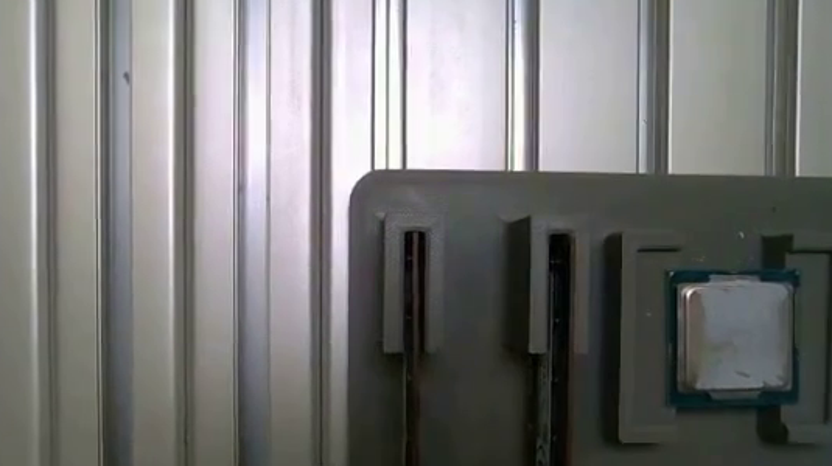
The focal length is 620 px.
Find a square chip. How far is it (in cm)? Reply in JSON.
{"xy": [733, 334], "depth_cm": 16.3}
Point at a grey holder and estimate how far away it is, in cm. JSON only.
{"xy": [468, 201], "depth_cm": 17.1}
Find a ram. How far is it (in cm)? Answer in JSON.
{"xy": [409, 342], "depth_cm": 15.4}
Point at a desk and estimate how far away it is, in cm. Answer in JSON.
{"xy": [112, 232], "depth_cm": 17.7}
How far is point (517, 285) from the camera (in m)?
0.16
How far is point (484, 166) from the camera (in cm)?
17.8
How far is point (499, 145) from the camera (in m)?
0.18
